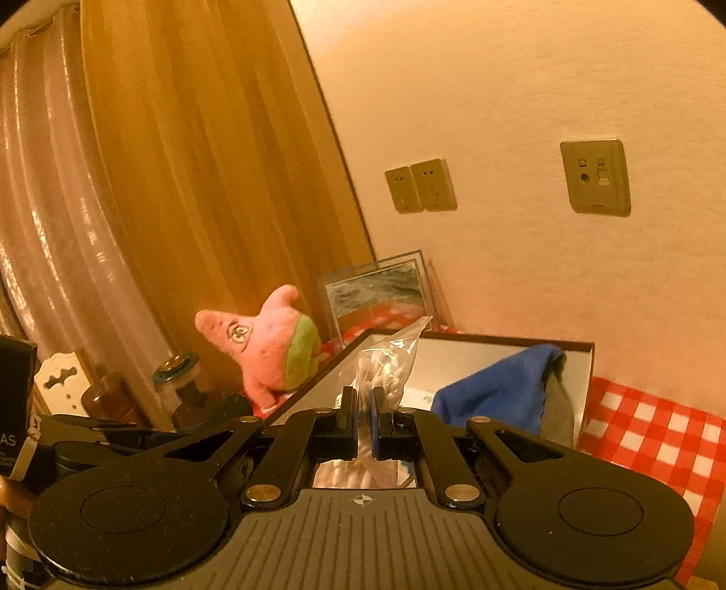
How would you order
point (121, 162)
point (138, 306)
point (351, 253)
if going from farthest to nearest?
point (138, 306) → point (351, 253) → point (121, 162)

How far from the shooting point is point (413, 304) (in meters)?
0.646

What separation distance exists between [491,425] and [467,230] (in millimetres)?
502

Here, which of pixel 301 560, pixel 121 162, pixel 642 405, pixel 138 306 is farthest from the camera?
pixel 138 306

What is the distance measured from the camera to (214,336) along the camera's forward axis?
0.612 metres

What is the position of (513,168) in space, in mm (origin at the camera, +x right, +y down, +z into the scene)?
(208, -201, 399)

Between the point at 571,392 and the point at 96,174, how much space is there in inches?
64.86

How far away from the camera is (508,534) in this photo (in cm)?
4.3

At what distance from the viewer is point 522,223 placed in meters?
0.433

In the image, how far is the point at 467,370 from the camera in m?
0.446

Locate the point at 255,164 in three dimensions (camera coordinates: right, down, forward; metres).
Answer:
(-0.220, -0.311, 0.628)

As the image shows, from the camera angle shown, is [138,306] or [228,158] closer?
[228,158]

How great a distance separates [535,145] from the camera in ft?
1.156

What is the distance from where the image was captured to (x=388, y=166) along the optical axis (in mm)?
621

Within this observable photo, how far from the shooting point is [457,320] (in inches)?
26.37

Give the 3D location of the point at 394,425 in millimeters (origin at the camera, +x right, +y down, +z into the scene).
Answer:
(10, 34, 99)

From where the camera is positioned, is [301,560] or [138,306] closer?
[301,560]

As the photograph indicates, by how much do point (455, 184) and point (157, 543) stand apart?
56.2 cm

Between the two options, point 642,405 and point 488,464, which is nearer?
point 488,464

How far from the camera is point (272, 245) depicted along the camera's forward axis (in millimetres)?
687

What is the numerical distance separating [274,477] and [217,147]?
0.691 metres

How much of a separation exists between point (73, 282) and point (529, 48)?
1.633 meters

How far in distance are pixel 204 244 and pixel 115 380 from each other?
31.4 centimetres
